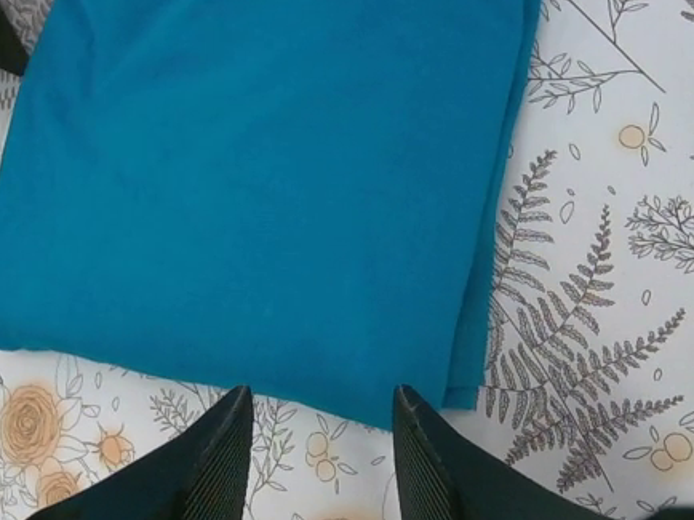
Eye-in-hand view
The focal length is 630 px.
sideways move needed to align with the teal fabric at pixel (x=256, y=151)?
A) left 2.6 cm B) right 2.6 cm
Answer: A
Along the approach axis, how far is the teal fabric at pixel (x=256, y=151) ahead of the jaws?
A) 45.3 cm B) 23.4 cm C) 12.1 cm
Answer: C
